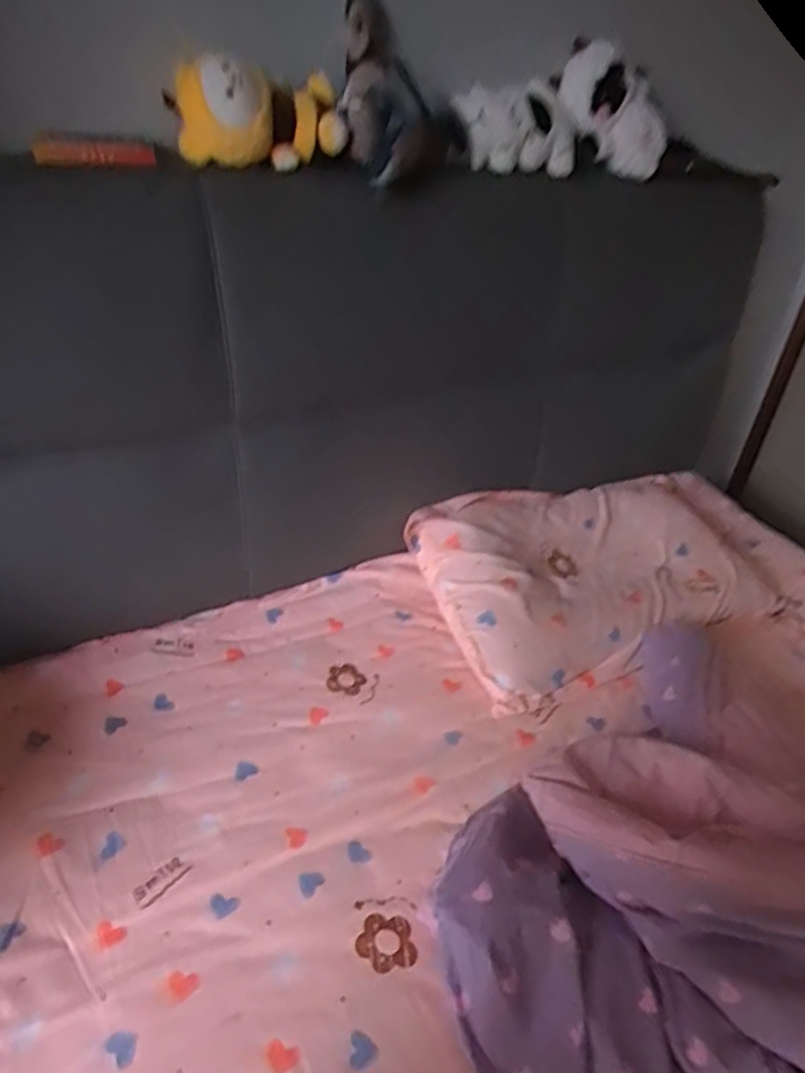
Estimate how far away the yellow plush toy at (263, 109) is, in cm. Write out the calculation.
Opposite edges: (165, 107), (341, 117)
True size: about 24.1 cm
Apparent size = sqrt((341 - 165)^2 + (117 - 107)^2) = 176 px
Focal length: about 690 px
Distance = focal length * true size / apparent size = 690 * 24.1 / 176 = 94.5 cm
